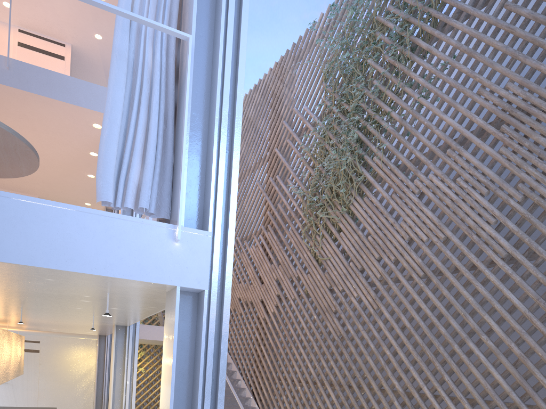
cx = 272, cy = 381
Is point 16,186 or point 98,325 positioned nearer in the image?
point 98,325

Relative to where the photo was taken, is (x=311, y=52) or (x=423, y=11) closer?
(x=423, y=11)

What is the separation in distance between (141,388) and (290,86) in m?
4.52

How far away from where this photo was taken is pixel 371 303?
3095 millimetres

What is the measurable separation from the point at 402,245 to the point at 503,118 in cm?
83

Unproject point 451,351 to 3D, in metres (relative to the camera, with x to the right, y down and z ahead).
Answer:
(1.06, -0.17, 2.59)

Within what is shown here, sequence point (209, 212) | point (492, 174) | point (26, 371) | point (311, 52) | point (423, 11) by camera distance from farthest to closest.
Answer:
point (26, 371), point (311, 52), point (423, 11), point (492, 174), point (209, 212)

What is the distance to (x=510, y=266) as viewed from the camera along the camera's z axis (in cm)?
362

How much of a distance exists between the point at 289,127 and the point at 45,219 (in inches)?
147

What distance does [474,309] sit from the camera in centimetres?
247

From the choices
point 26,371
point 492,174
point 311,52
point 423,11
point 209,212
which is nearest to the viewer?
point 209,212

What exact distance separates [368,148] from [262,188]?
136cm

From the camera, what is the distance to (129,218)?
115 centimetres

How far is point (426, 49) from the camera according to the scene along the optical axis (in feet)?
9.10

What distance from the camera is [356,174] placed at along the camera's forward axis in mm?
3252

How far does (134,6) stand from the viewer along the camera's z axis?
48.7 inches

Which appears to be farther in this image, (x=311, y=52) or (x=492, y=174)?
(x=311, y=52)

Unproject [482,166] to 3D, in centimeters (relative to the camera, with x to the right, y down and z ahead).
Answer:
(115, -118, 240)

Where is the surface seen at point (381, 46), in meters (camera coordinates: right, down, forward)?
(0.79, -2.44, 3.19)

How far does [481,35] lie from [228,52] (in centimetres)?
203

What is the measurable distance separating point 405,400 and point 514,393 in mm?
699

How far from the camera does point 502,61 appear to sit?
7.90 feet

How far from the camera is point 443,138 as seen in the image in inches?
103
